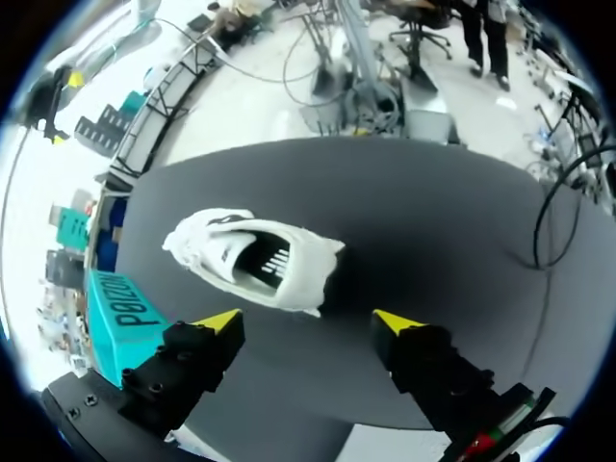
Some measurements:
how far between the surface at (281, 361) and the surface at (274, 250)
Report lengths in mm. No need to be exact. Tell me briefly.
Close to 154 mm.
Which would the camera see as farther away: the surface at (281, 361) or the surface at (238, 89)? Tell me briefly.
My answer is the surface at (238, 89).
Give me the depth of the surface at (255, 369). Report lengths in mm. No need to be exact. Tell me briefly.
250 mm, roughly.
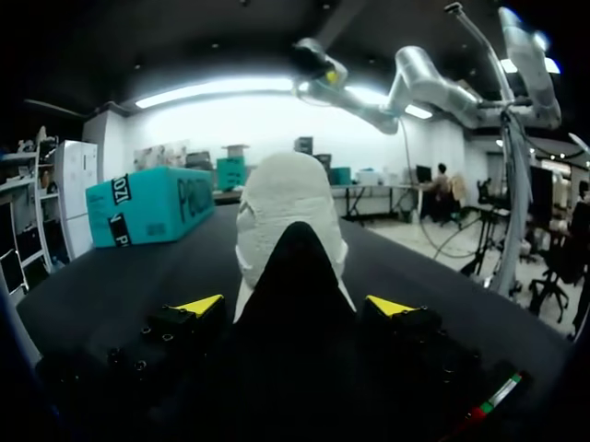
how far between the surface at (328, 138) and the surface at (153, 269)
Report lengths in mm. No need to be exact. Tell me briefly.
Close to 3462 mm.
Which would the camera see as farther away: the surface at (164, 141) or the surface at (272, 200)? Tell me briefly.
My answer is the surface at (164, 141).
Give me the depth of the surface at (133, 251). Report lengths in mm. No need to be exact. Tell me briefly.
290 mm, roughly.
